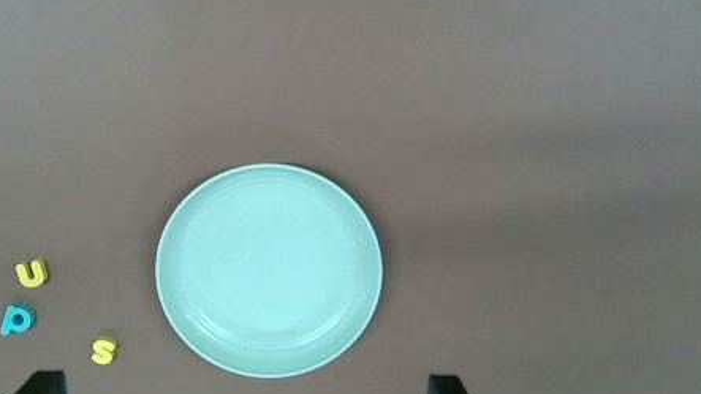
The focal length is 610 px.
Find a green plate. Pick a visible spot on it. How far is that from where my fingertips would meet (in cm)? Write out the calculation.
Where the fingertips would meet: pixel (253, 388), depth ≈ 16.4 cm
Green plate: pixel (268, 269), depth ≈ 55.5 cm
Ahead = object depth - fingertip depth = 55.5 - 16.4 = 39.1 cm
Right of the fingertips ≈ -1.2 cm
Down from the fingertips ≈ 3.5 cm
Straight-line distance = √(ahead² + right² + down²) = √(39.1² + (-1.2)² + 3.5²) = 39.3 cm
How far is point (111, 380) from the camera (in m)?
0.584
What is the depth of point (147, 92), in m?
0.527
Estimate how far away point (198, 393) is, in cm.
58.6
